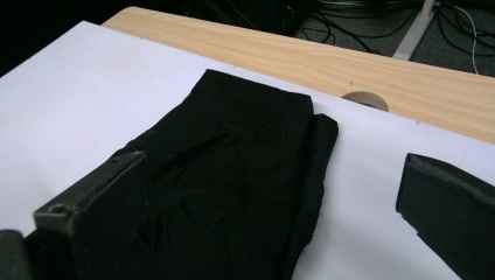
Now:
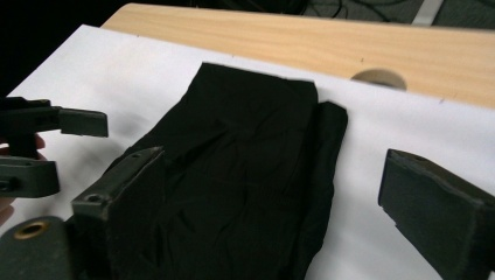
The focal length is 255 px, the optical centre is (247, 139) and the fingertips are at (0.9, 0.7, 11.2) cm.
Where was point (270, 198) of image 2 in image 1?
[268, 194]
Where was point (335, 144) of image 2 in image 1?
[326, 152]
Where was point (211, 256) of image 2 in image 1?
[209, 244]
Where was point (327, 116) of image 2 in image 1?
[321, 126]
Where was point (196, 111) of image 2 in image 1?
[199, 113]
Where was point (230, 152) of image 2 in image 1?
[231, 151]
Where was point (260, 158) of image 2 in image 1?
[260, 158]
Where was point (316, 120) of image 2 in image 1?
[311, 130]
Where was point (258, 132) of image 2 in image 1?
[258, 136]
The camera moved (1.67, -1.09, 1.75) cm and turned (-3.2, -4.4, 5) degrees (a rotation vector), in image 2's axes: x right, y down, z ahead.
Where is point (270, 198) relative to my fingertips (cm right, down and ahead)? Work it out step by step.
Match in image 1: (268, 194)
Lens distortion: small
Corrected for the turn = (268, 194) rotated by (3.2, 4.4, -5) degrees = (292, 177)
Shift in x = 292 - 270 = 22 px
Pixels from centre = 292 - 247 = 45 px
Depth = (focal length * move right - pixels from centre * move ahead) / shift = (255 * 1.67 - 45 * 1.75) / 22 = (425.85 - 78.75) / 22 = 347.1 / 22 = 15.8 cm
Right of the camera = (x - centre x) * depth / focal length = (270 - 247) * 15.8 / 255 = 1.4 cm
Down from the camera = (y - centre y) * depth / focal length = (198 - 139) * 15.8 / 255 = 3.7 cm
Offset = (right, down, depth) - fingertips = (1.4, 3.7, 15.8) - (0.9, 0.7, 11.2) = (0.5, 3.0, 4.6) cm
Between the fingers? no
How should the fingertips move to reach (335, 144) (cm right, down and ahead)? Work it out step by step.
Match in image 1: (326, 152)
Lens distortion: small
Corrected for the turn = (326, 152) rotated by (3.2, 4.4, -5) degrees = (348, 130)
Shift in y = 130 - 144 = -14 px
Pixels from centre = 130 - 139 = -9 px
Depth = (focal length * move down - pixels from centre * move ahead) / shift = (255 * (-1.09) - (-9) * 1.75) / (-14) = (-277.95 - (-15.75)) / (-14) = -262.2 / (-14) = 18.7 cm
Right of the camera = (x - centre x) * depth / focal length = (335 - 247) * 18.7 / 255 = 6.5 cm
Down from the camera = (y - centre y) * depth / focal length = (144 - 139) * 18.7 / 255 = 0.4 cm
Offset = (right, down, depth) - fingertips = (6.5, 0.4, 18.7) - (0.9, 0.7, 11.2) = (5.6, -0.3, 7.5) cm
Between the fingers? no
